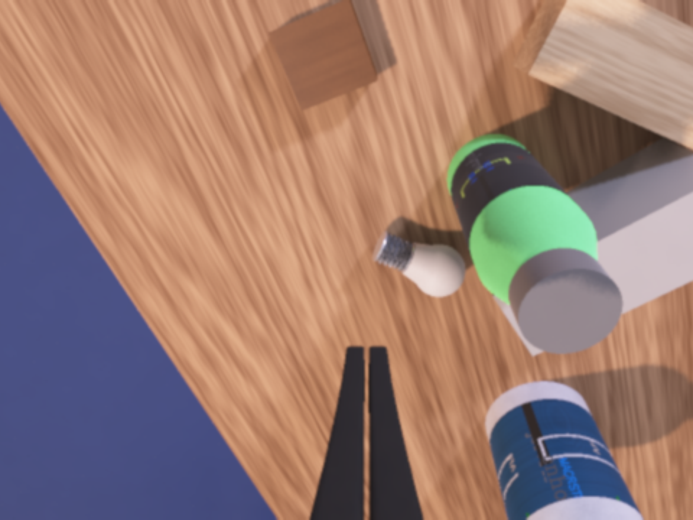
The distance between the lens and the bulb seen at (422, 263) is 25.3cm.
Along the camera's viewing axis, the bottle seen at (532, 246) is 15.7cm out.
In this image, the depth of the spot at (545, 98) is roughly 23.4cm.
In this image, the spot at (308, 477) is behind the spot at (679, 54) by roughly 17.1cm.
Of the spot at (83, 124) and the block seen at (325, 54), the one sitting further away is the spot at (83, 124).
The depth of the spot at (9, 226) is 114.4cm.
The photo places the spot at (438, 384) at a depth of 32.0cm.
Along the camera's viewing axis, the spot at (354, 52) is 21.4cm out.
